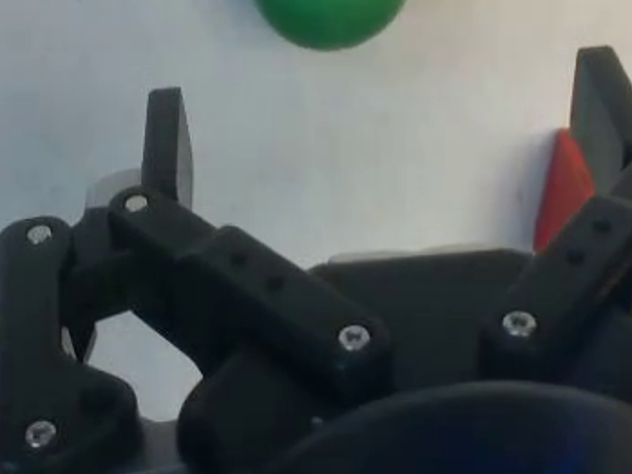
How far is pixel [413, 170] from me, looking through this camera? Roughly is fine. Answer in a sentence. Answer: That's 37cm.
What's the camera's distance to pixel [326, 118]? Roughly is fine. Answer in a sentence. Answer: It's about 36cm away.
If you measured straight from pixel [326, 118] to pixel [533, 56] with a ruler, what would you get? Roughly is fine. Tell me briefly. Answer: Just about 7cm.
Which is nearest the camera out of pixel [364, 364] and pixel [78, 51]? Answer in a sentence. Answer: That's pixel [364, 364].
